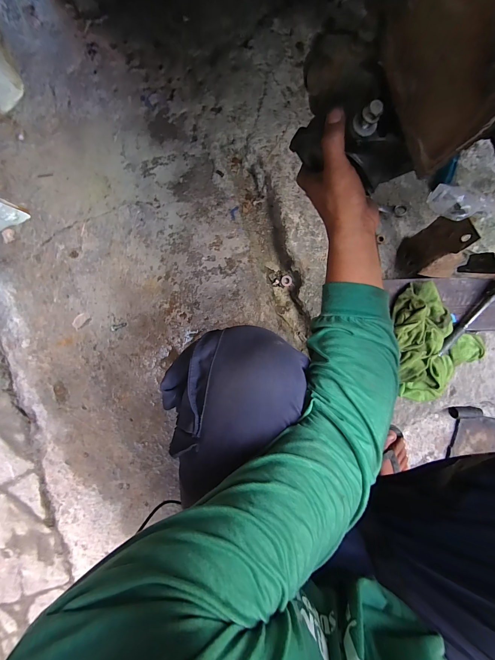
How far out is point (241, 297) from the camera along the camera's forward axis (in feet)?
2.00

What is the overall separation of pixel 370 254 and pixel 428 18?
18.2cm

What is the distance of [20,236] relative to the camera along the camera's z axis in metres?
0.61

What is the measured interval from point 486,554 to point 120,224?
803mm

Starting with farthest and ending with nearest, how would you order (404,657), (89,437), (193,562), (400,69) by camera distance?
(89,437), (400,69), (404,657), (193,562)

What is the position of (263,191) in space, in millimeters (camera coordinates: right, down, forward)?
(38, -321, 614)

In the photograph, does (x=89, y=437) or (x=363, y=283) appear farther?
(x=89, y=437)

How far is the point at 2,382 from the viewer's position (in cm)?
59.6

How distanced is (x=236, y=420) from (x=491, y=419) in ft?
2.33

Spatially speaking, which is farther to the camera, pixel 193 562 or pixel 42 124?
pixel 42 124

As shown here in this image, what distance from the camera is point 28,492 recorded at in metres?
0.60

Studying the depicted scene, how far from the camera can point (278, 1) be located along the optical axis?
632 millimetres

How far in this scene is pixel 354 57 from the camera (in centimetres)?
26.5

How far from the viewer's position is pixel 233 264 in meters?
0.61

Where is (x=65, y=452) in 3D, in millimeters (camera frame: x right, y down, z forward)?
(-412, 277, 599)

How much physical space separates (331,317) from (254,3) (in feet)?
2.76

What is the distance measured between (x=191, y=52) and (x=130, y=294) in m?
0.60

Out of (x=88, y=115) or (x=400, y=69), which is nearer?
(x=400, y=69)

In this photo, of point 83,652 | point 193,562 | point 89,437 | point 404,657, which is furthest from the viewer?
point 89,437

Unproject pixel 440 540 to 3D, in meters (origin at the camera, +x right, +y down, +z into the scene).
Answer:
(0.226, 0.246, 0.309)

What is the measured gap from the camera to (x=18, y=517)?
59.9 centimetres

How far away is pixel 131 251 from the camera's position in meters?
0.61

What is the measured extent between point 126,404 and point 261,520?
50.7 cm
